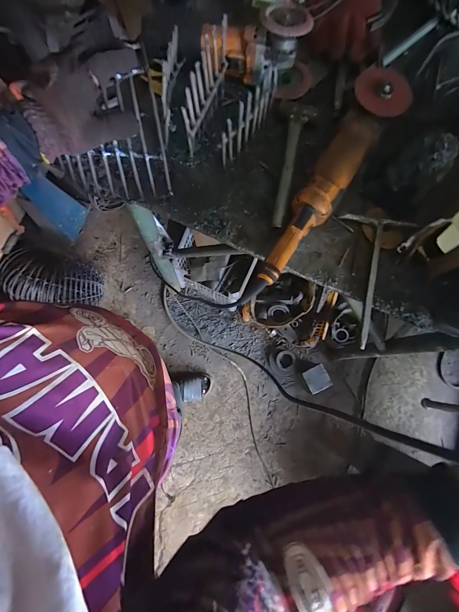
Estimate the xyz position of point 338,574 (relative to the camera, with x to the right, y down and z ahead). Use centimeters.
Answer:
(9.0, 22.2, 23.5)

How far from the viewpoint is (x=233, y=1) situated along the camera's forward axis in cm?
55.1

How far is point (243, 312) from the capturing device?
1.224 meters

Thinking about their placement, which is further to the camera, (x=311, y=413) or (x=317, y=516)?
(x=311, y=413)

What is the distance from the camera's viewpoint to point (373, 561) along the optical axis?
0.772ft

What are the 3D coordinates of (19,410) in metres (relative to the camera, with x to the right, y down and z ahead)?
(-0.161, 0.079, 0.216)

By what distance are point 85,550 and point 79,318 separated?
209 millimetres

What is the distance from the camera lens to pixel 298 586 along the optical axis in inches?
9.18

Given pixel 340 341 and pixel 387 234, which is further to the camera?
pixel 340 341

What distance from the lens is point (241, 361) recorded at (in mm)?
1289

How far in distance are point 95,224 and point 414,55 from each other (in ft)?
4.428

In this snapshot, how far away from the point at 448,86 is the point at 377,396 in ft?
3.724

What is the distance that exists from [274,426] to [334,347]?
0.435 m

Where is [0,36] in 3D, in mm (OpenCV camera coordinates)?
(-886, -1045, 1097)

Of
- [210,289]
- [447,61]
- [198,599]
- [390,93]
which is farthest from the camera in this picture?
[210,289]

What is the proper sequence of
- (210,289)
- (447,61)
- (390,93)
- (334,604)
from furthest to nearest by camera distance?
(210,289), (447,61), (390,93), (334,604)

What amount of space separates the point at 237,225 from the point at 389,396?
1209 millimetres

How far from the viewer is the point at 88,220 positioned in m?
1.420

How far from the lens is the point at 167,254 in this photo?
2.758 feet

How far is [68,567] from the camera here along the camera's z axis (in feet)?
0.401

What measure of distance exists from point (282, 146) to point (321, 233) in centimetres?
17.4

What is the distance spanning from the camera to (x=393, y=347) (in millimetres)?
805

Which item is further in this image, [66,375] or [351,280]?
[351,280]
